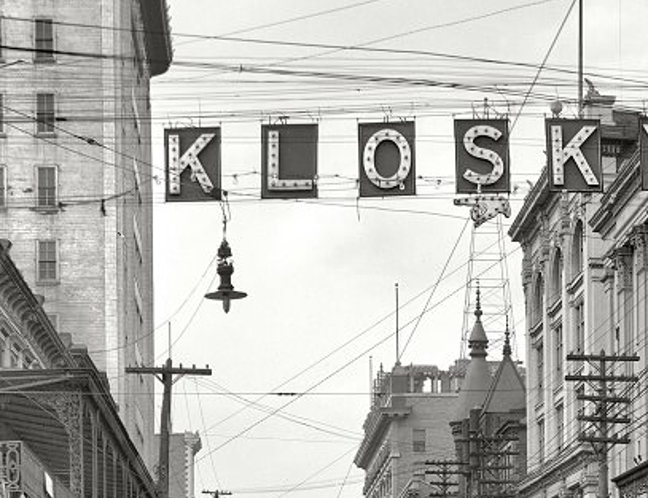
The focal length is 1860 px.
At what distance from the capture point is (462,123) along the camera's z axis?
791 inches

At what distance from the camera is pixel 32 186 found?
7900cm

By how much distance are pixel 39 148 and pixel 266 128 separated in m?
60.8

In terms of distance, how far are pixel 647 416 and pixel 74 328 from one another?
2424 cm

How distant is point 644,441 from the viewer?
238 feet

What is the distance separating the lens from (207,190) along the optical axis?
67.0 feet

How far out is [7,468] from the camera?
30.6 meters

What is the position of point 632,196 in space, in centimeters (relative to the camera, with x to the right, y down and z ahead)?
(1192, -206, 7163)

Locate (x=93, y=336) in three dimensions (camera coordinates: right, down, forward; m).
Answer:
(-9.51, 3.65, 78.27)

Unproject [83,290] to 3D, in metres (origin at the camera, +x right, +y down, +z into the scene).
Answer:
(-9.98, 1.76, 79.14)

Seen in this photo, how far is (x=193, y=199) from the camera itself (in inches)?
802

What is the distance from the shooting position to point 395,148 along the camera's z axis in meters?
20.0

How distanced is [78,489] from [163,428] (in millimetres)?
17140

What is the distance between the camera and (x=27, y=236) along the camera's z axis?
79.1 m

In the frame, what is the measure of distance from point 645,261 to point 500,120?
51.6 meters

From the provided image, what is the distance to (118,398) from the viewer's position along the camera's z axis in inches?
3133

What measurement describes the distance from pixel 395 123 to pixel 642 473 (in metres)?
31.7
